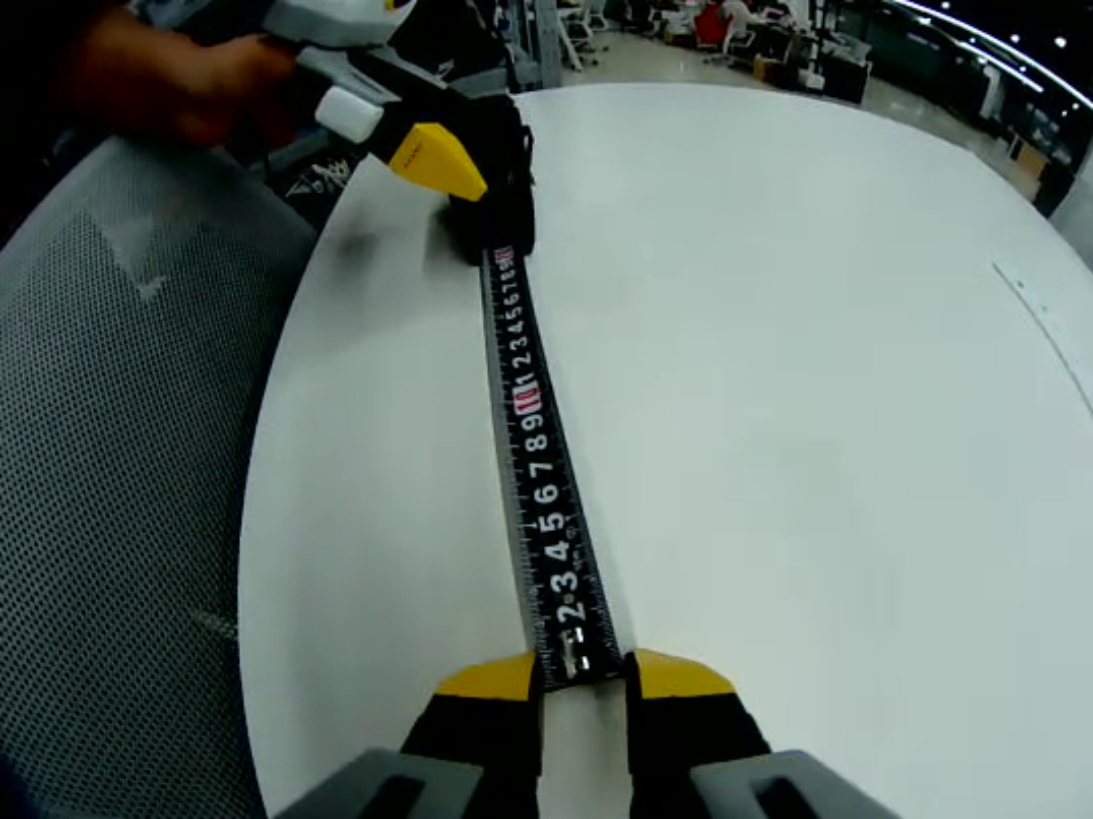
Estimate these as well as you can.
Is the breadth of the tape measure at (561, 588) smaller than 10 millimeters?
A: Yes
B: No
B

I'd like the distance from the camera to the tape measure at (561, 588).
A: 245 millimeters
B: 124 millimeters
B

